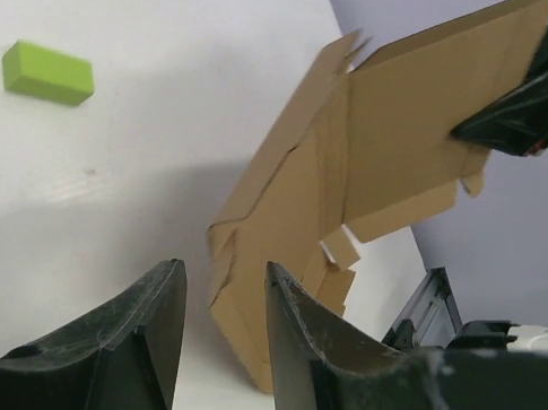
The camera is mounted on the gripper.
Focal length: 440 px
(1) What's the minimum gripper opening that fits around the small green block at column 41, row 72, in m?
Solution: roughly 0.031 meters
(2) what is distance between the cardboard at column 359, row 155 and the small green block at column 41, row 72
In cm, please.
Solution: roughly 23.7 centimeters
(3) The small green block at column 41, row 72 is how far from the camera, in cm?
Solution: roughly 27.7 centimeters
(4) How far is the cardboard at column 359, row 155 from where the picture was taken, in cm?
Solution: roughly 35.1 centimeters
